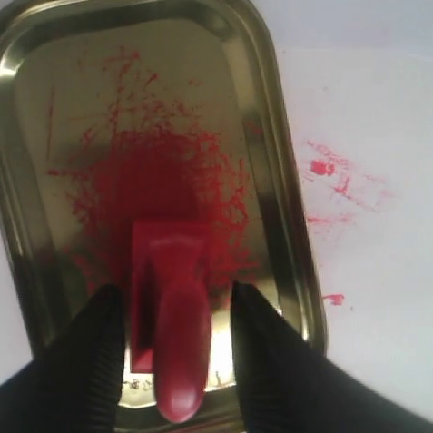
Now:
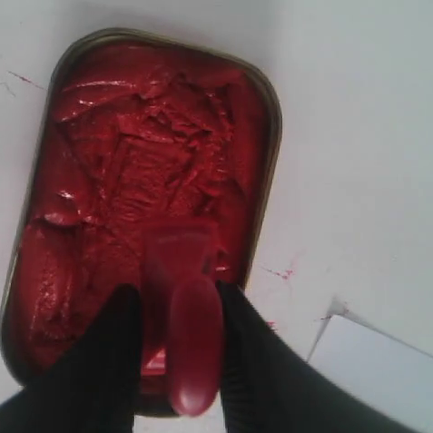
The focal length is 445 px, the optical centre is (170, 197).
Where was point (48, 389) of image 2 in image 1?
on the gripper
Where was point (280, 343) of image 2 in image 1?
on the gripper
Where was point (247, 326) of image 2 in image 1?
on the gripper
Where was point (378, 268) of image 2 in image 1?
out of view
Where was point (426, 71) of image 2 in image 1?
out of view
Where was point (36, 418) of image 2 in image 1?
on the gripper
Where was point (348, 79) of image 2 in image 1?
out of view
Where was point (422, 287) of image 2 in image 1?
out of view
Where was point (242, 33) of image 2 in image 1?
out of view
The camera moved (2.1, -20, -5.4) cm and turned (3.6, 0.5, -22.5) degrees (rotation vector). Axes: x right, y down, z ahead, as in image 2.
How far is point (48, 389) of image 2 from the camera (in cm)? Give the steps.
Match in image 1: it moves with the camera, so can't triangulate
Estimated depth ~ 7.1 cm
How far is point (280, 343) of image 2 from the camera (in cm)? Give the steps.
Match in image 1: it moves with the camera, so can't triangulate
Estimated depth ~ 8.7 cm
